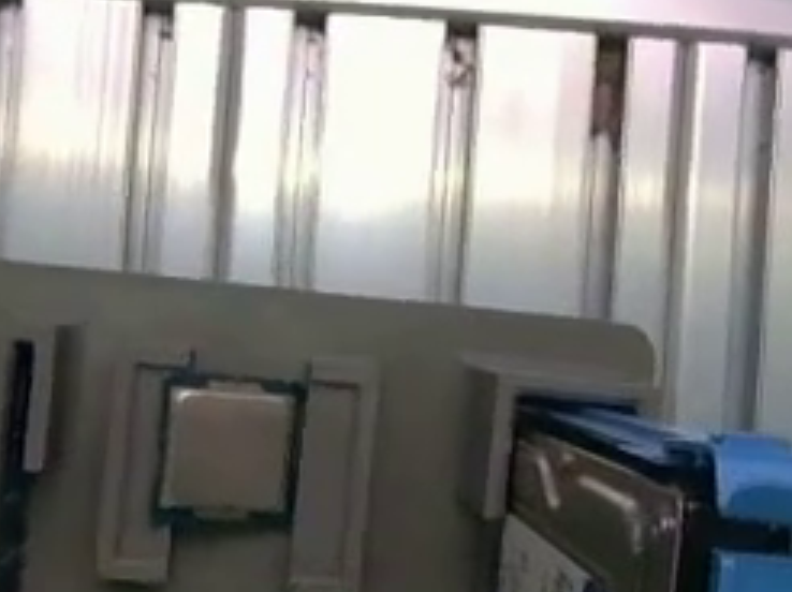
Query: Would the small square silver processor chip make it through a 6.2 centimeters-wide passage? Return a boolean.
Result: True
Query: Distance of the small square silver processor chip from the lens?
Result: The camera is 31.6 centimeters from the small square silver processor chip.
